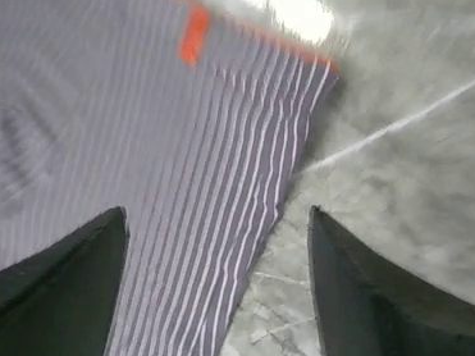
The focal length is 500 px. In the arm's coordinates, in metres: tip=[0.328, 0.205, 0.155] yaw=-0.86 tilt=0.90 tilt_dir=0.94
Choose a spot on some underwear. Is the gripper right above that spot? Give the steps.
Underwear: pixel (95, 136)
Spot straight below the gripper: (291, 189)
Offset right in the picture ≈ -0.121 m
Offset up in the picture ≈ 0.030 m
Picture right, in the arm's axes = (cos(yaw), sin(yaw)) = (cos(-0.86), sin(-0.86)) = (0.652, -0.758)
Picture up, in the arm's axes = (-sin(yaw), cos(yaw)) = (0.758, 0.652)
Move = offset right × picture right + offset up × picture up = -0.121 × (0.652, -0.758) + 0.030 × (0.758, 0.652) = (-0.056, 0.111) m
New position = tip + move = (0.328, 0.205) + (-0.056, 0.111) = (0.272, 0.316) m
Length of the move = √((-0.056)² + 0.111²) = 0.124 m
Lined up (within 0.02 m)? 0.124 ≥ 0.02, so no
